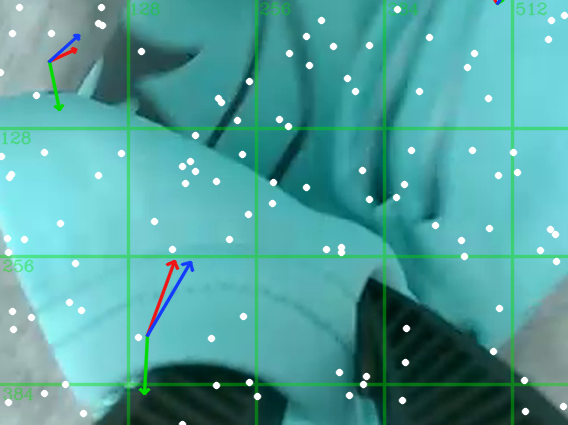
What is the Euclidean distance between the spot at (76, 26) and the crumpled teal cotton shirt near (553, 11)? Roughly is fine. 13 cm
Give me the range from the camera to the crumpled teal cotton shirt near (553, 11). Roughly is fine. 18 cm
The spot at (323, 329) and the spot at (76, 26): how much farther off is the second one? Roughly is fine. 10 cm
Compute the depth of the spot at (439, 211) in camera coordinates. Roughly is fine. 19 cm
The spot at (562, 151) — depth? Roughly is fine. 19 cm
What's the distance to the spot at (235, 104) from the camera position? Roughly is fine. 20 cm
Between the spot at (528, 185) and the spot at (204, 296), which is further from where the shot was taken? the spot at (528, 185)
